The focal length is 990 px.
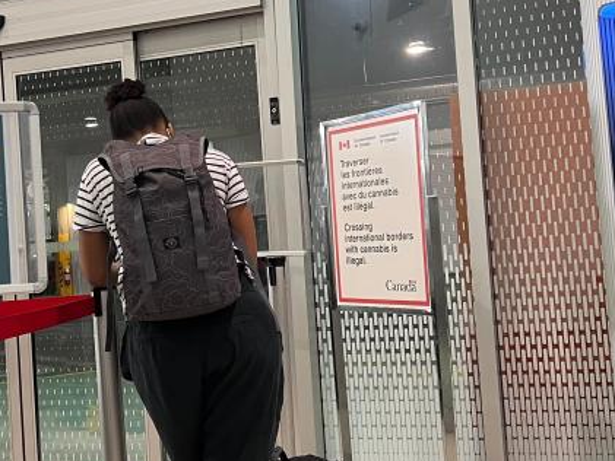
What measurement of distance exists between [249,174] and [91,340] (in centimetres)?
122

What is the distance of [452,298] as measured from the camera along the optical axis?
4592 millimetres

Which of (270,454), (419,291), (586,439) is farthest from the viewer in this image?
(586,439)

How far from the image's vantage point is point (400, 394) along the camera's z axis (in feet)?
15.2

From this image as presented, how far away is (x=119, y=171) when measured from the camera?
8.49ft

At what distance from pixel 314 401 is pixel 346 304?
2.71 feet

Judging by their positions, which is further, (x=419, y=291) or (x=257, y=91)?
(x=257, y=91)

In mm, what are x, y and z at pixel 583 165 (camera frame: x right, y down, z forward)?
(1165, -285, 4472)

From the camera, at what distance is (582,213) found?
4464 mm

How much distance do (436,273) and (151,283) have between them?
4.48 feet

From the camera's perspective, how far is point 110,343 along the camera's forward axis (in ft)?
9.04

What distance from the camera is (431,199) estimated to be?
357 centimetres

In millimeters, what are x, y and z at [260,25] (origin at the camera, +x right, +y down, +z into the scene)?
(-229, -998, 4789)

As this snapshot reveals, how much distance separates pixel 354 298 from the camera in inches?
158

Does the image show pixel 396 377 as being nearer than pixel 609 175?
No

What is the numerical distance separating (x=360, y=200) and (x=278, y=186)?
89cm

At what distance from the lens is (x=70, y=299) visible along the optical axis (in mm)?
2642

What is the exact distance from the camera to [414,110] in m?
3.56

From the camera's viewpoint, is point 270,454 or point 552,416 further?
point 552,416

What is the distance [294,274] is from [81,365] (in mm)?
1283

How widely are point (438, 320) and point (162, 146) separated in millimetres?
1397

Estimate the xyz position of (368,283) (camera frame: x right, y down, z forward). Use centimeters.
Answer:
(23, 20, 391)

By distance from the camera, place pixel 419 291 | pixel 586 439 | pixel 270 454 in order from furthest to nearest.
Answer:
pixel 586 439 > pixel 419 291 > pixel 270 454
